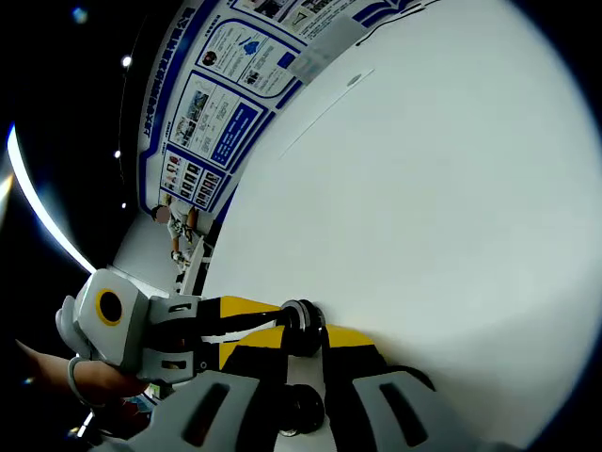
Do you think the spot at pixel [441, 97] or the spot at pixel [384, 124] is closer to the camera?
The spot at pixel [441, 97], by the look of it.

Tell me the depth offset from the spot at pixel [383, 144] to the spot at pixel [268, 128]. Give it in centimeters.
Around 193.9 cm deeper.

I'd like the distance from the camera to the spot at pixel [370, 320]. Give it in centimeters.
The spot at pixel [370, 320] sits about 10.3 cm away.

For this image, is the camera closer to the spot at pixel [420, 211] or not, when compared with the spot at pixel [242, 81]? (Y/N)
Y

